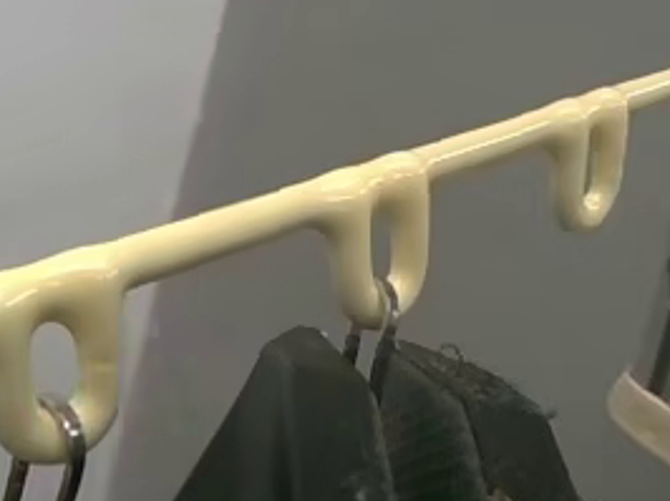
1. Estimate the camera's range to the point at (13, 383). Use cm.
The point at (13, 383) is at a depth of 8.4 cm.
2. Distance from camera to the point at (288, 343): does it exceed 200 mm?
no
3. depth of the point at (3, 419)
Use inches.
The point at (3, 419) sits 3.4 in from the camera.
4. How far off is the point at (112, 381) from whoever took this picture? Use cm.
From the viewpoint of this photo, the point at (112, 381) is 9.0 cm away.
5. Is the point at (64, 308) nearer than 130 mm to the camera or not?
yes
